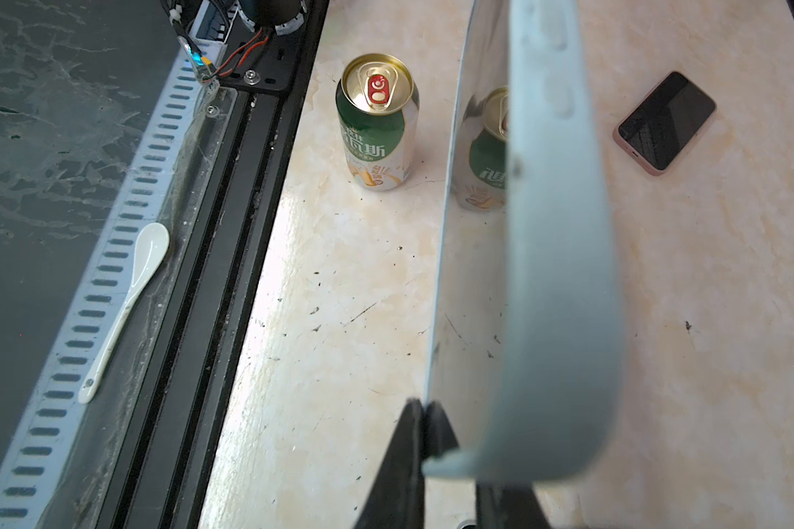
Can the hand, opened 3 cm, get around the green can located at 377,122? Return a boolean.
False
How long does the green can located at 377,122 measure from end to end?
About 11.5 cm.
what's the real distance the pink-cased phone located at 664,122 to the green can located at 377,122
About 36.2 cm.
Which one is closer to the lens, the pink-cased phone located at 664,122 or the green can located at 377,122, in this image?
The green can.
